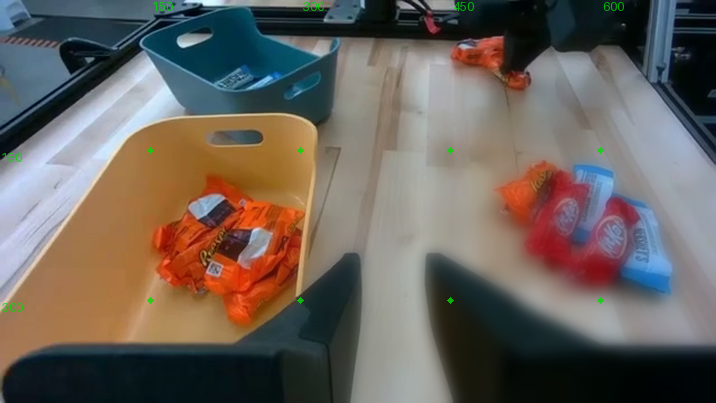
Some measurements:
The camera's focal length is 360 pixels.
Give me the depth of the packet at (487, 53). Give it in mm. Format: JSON {"result_mm": 477}
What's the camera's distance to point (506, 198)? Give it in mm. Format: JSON {"result_mm": 297}
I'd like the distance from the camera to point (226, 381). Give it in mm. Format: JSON {"result_mm": 36}
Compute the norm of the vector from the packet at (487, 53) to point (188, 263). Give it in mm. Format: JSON {"result_mm": 438}
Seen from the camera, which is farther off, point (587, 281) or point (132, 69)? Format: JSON {"result": "point (132, 69)"}
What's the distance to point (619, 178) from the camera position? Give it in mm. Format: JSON {"result_mm": 335}
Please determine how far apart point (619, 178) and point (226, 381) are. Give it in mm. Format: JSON {"result_mm": 395}
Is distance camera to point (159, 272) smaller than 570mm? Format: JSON {"result": true}
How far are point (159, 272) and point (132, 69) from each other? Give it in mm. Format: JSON {"result_mm": 407}
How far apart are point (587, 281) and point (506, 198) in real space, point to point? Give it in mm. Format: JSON {"result_mm": 84}
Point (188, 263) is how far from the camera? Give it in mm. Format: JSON {"result_mm": 254}
